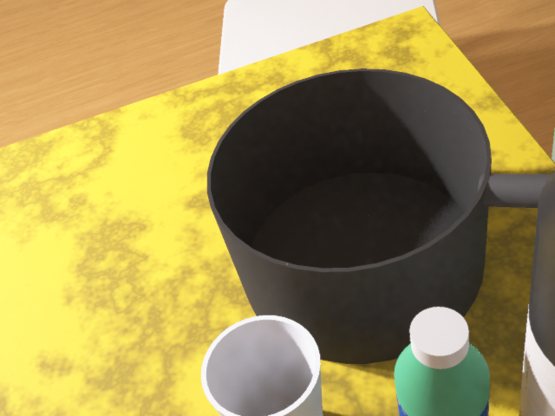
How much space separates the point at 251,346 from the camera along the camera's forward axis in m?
0.510

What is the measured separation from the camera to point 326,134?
2.165 ft

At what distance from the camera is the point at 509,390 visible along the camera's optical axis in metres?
0.535

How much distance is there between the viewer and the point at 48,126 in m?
2.278

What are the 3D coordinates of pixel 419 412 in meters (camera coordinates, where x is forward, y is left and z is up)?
(0.427, -0.077, -0.111)

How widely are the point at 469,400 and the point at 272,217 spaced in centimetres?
29.4

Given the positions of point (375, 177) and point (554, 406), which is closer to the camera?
point (554, 406)

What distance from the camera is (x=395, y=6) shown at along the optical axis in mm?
1573

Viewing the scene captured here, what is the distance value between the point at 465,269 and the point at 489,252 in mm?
88

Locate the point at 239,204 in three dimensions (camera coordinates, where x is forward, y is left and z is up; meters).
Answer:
(0.629, 0.030, 0.002)

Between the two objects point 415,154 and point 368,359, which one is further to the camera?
point 415,154

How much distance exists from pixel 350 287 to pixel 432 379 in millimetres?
98

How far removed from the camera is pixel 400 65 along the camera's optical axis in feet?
2.592

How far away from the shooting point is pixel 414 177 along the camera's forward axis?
2.213 feet

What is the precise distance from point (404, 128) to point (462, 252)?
0.155m

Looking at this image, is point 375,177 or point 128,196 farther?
point 128,196

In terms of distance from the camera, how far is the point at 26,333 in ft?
2.118
